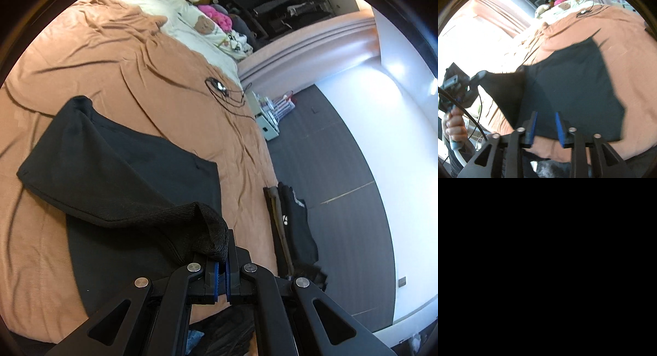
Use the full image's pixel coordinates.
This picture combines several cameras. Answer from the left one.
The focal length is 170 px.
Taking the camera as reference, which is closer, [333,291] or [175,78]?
[175,78]

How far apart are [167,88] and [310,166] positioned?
4.674 feet

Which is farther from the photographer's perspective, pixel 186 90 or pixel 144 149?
pixel 186 90

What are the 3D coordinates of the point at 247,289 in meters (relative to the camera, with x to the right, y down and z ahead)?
(0.012, 0.046, 0.066)

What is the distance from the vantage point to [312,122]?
145.2cm

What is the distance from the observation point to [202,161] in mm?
375

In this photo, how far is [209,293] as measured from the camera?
6.5cm

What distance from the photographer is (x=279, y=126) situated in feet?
5.497

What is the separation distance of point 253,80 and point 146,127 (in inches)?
58.62

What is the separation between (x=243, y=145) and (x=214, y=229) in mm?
579

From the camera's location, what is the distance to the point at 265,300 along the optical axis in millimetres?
54

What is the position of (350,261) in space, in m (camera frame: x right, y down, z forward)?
(1.119, 0.619, 1.016)

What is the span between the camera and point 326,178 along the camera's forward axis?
1296 mm

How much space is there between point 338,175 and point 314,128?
0.538 m

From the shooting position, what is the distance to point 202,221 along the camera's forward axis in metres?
0.111

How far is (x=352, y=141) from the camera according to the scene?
1.174m

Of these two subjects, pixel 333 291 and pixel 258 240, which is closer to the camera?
pixel 258 240
